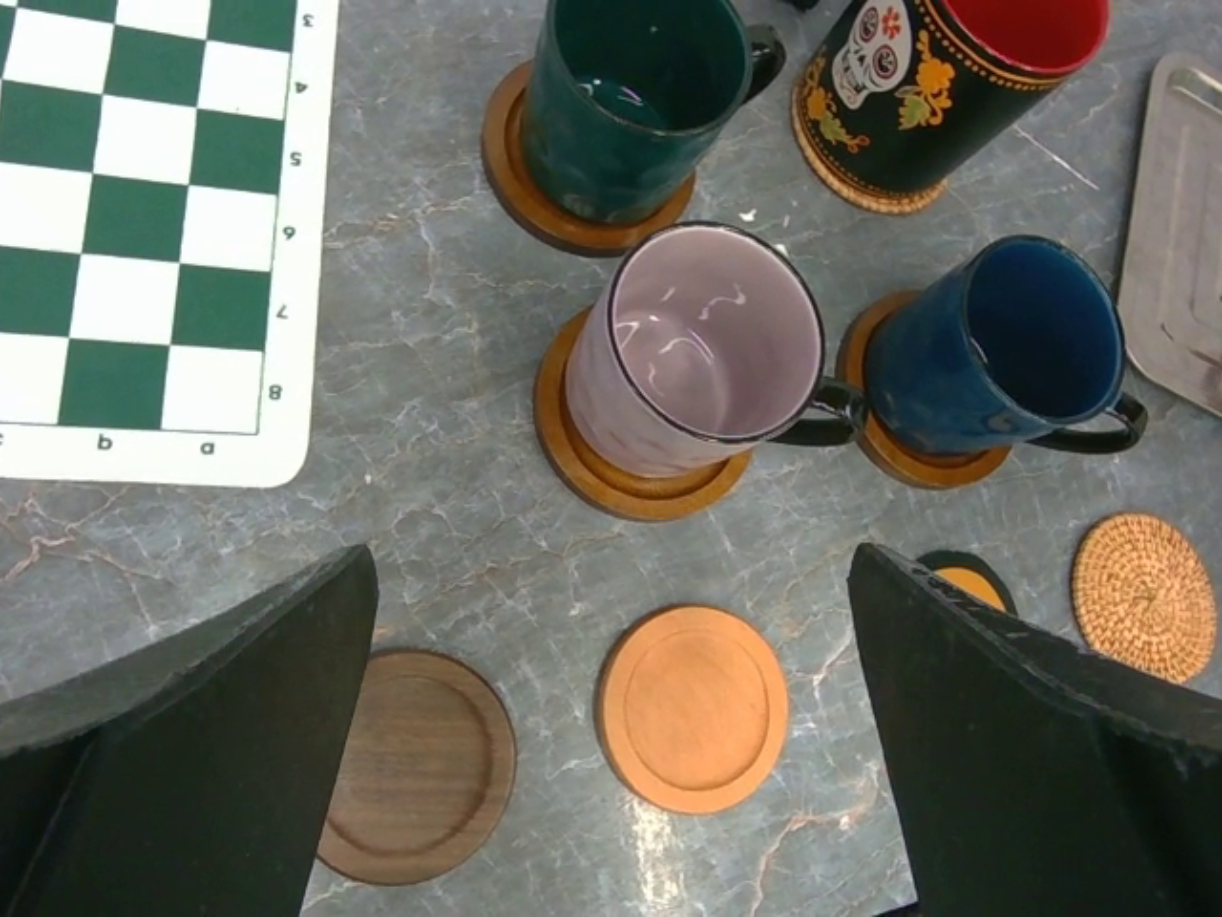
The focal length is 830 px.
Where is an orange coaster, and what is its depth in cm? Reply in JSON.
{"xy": [690, 682], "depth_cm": 37.1}
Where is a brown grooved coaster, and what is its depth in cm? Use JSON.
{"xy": [1140, 581], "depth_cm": 46.0}
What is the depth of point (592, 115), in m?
0.32
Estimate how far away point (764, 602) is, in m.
0.40
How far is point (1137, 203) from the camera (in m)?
0.53
